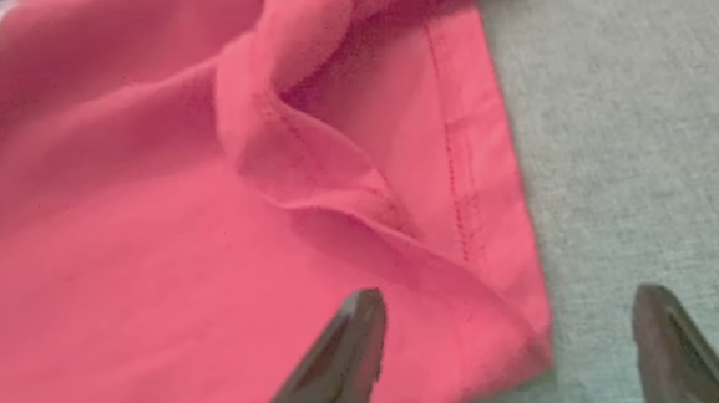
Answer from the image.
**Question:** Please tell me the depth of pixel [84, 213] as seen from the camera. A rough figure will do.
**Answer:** around 0.18 metres

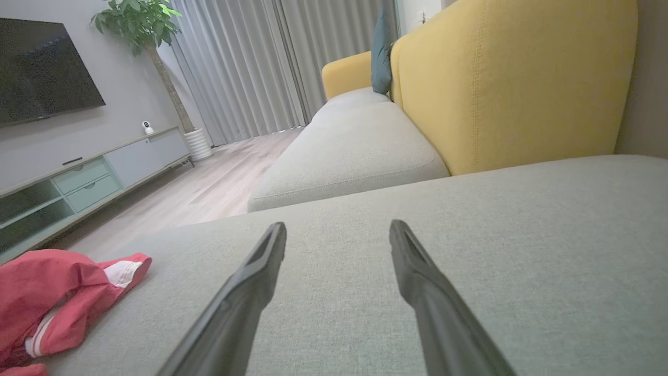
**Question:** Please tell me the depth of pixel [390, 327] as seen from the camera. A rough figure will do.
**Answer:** around 0.22 metres

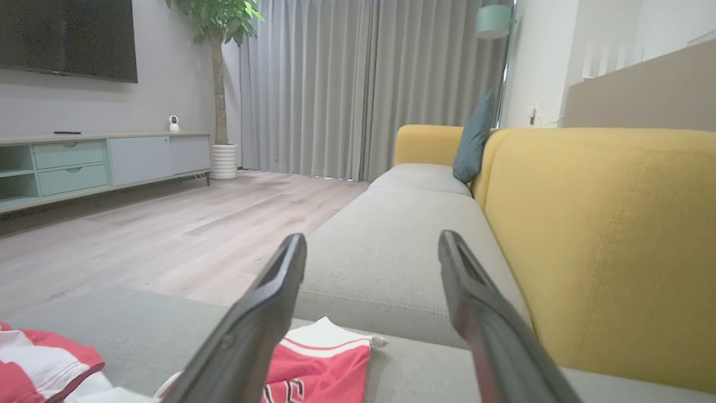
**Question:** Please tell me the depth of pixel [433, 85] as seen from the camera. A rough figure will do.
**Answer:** around 3.59 metres

